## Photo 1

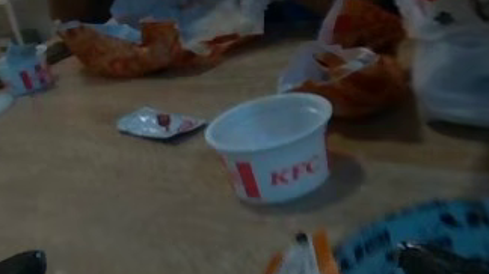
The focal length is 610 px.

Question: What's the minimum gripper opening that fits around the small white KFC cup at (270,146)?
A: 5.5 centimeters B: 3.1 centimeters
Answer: A: 5.5 centimeters

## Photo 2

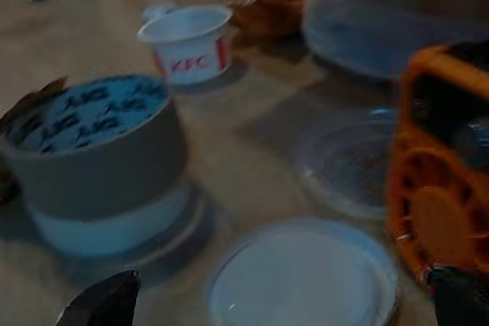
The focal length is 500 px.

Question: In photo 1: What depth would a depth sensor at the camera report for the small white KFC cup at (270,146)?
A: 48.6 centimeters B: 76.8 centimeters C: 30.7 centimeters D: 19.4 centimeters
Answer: C: 30.7 centimeters

